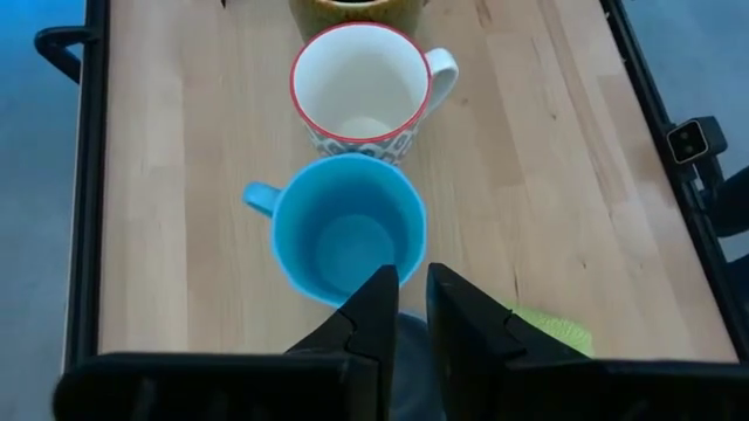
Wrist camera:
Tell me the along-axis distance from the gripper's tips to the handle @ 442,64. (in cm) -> Looks like 16.6 centimeters.
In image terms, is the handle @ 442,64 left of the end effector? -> No.
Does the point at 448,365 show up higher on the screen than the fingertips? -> No.
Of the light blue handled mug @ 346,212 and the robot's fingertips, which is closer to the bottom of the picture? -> The robot's fingertips are closer to the bottom edge than the light blue handled mug @ 346,212.
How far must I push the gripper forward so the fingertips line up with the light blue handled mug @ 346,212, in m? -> 0.182 meters or so.
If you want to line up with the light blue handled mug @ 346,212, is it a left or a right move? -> Left, judging by the image.
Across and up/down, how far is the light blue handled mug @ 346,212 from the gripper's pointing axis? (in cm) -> Go 3.5 centimeters left and 4.4 centimeters down.
